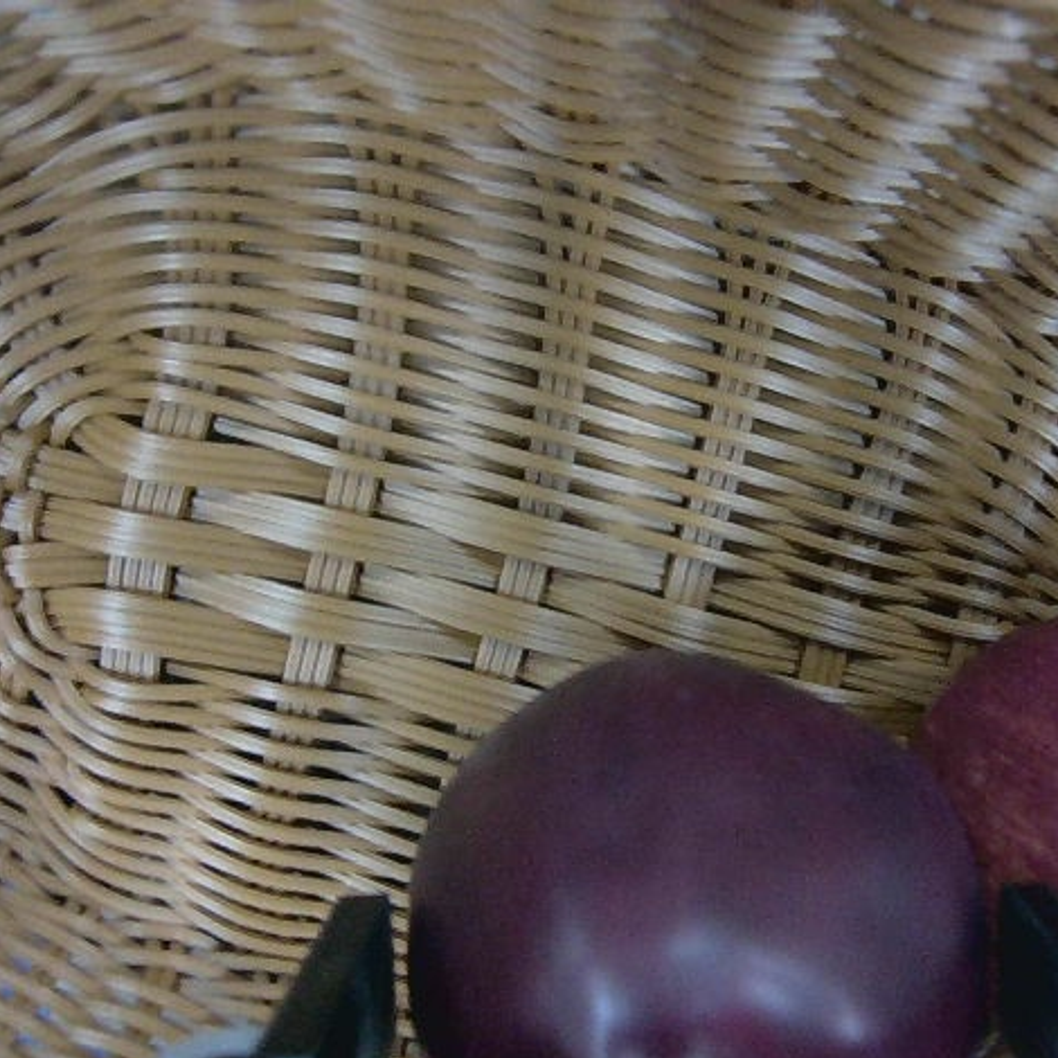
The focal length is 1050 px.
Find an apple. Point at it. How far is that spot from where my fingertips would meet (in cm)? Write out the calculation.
Where the fingertips would meet: at (689, 917), depth ~ 16.0 cm
Apple: at (685, 872), depth ~ 12.2 cm
Forward = object depth - fingertip depth = 12.2 - 16.0 = -3.8 cm
Right of the fingertips ~ -0.3 cm
Down from the fingertips ~ -1.9 cm
Straight-line distance = sqrt(forward**2 + right**2 + down**2) = sqrt((-3.8)**2 + (-0.3)**2 + (-1.9)**2) = 4.3 cm
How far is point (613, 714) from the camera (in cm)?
14.0
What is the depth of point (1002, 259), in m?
0.190
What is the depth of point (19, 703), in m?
0.196
